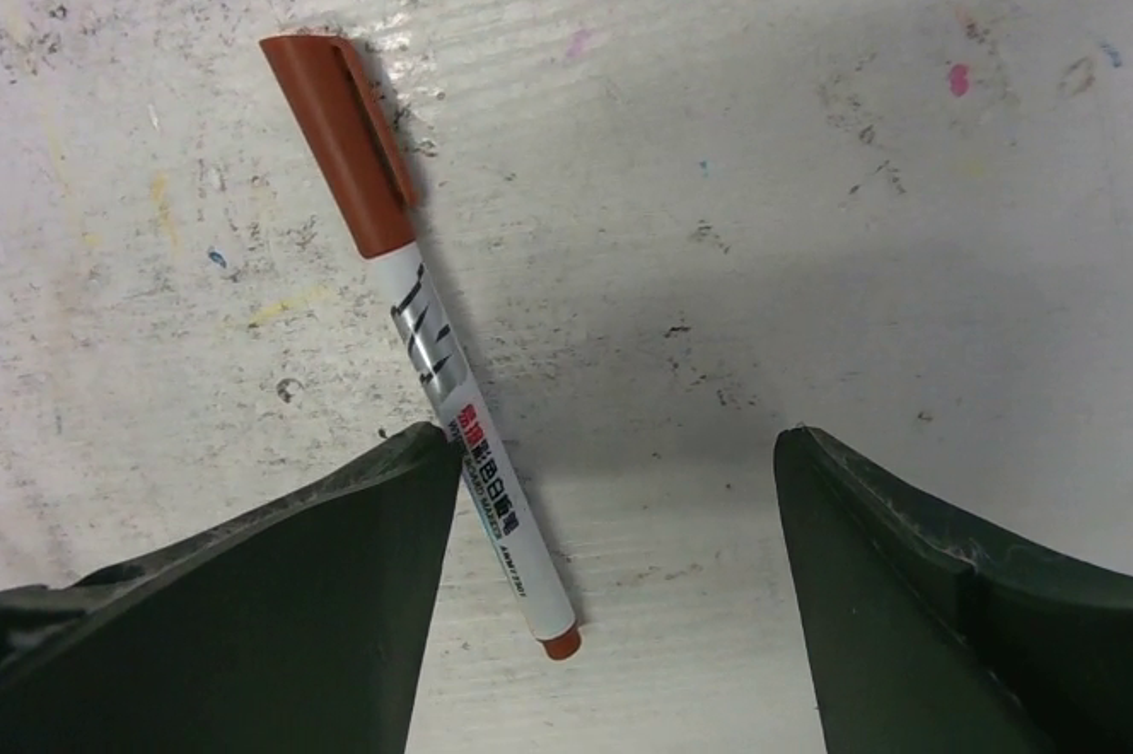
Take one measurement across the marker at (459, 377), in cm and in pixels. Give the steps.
True size ≈ 13.9 cm
Opposite edges: (302, 35), (579, 636)
Size in pixels = √((579 − 302)² + (636 − 35)²) = 662 px
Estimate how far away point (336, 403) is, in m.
0.162
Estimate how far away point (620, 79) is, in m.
0.136
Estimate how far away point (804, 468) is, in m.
0.122
